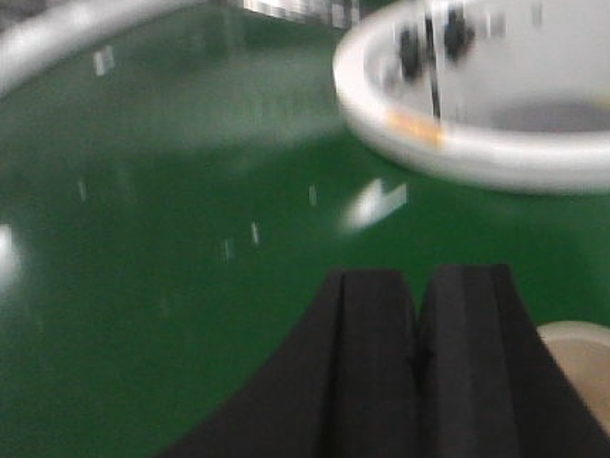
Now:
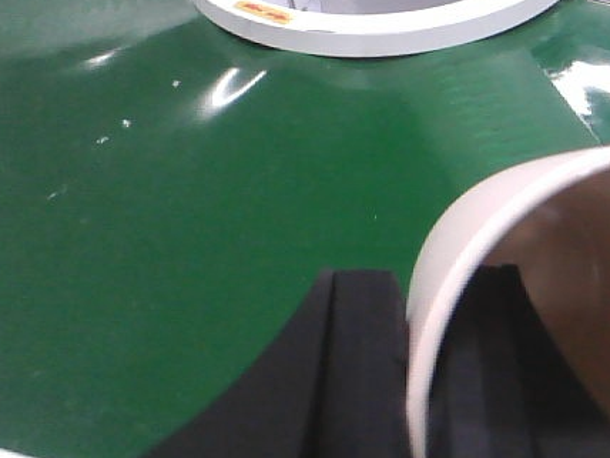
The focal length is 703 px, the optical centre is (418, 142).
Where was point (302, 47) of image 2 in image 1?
[454, 175]
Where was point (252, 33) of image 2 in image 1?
[400, 153]
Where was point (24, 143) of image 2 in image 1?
[147, 247]
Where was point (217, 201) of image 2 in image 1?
hidden
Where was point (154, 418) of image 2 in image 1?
out of view
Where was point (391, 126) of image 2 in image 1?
[554, 277]
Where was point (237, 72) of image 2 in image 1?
[379, 191]
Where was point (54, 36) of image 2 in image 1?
[200, 137]
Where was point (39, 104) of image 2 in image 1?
[170, 207]
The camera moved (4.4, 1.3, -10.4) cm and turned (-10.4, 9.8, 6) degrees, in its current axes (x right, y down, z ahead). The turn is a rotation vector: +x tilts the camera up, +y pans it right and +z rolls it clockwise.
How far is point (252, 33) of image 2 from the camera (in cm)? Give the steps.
Match in image 1: (400, 153)
Lens distortion: small
With the camera's turn undone = (400, 153) rotated by (10.4, -9.8, -6) degrees = (271, 32)
Parallax in x = 271 - 252 = 19 px
Pixels from centre = 271 - 418 = -147 px
Depth = (focal length * move right - pixels from centre * move ahead) / parallax = (703 * 4.4 - (-147) * (-10.4)) / 19 = (3093.2 - 1528.8) / 19 = 1564.4 / 19 = 82.3 cm
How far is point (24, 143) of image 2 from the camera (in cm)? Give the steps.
Match in image 1: (147, 247)
Lens distortion: small
With the camera's turn undone = (147, 247) rotated by (10.4, -9.8, -6) degrees = (10, 158)
Parallax in y = 158 - 143 = 15 px
Pixels from centre = 158 - 142 = 16 px
Depth = (focal length * move down - pixels from centre * move ahead) / parallax = (703 * 1.3 - 16 * (-10.4)) / 15 = (913.9 - (-166.4)) / 15 = 1080.3 / 15 = 72.0 cm
